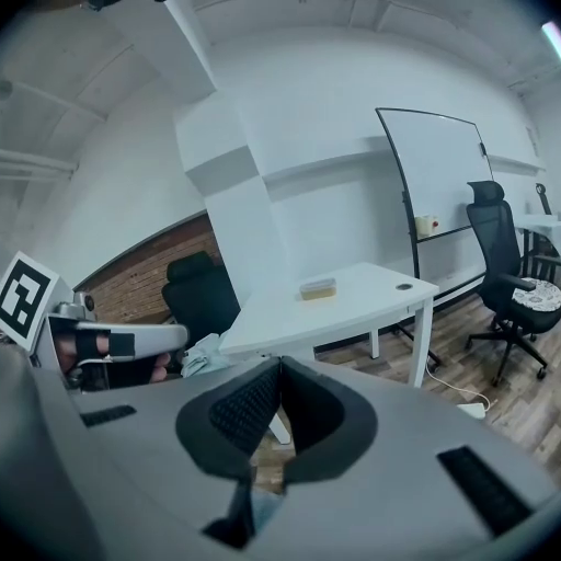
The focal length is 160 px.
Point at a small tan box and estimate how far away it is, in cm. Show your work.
Location: (318, 287)
Edge pixels: (301, 293), (335, 286)
Size in the image = sqrt((335 - 301)**2 + (293 - 286)**2) = 35 px
Physical size ~ 14.5 cm
Depth = focal length * physical size / size in the image = 160 * 14.5 / 35 = 66.3 cm
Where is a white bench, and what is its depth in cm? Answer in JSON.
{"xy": [370, 301], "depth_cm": 52.1}
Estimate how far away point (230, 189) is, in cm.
93.4
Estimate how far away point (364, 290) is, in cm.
61.7
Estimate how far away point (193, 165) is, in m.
0.77
